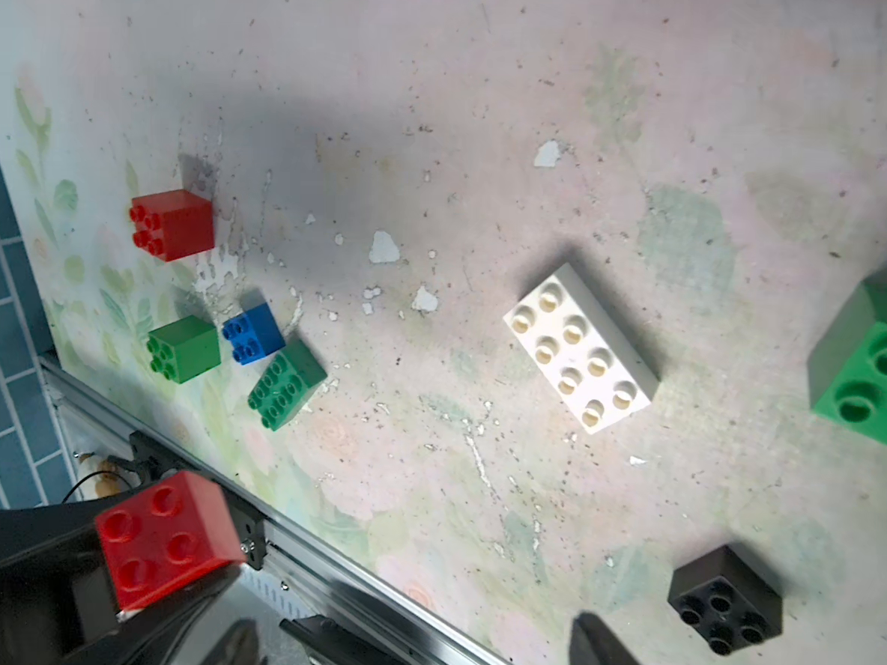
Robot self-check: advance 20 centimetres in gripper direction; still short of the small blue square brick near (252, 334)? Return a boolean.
true
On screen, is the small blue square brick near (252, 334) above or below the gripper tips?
above
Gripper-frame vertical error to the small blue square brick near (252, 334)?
5.8 centimetres down
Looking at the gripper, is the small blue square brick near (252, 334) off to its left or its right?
left
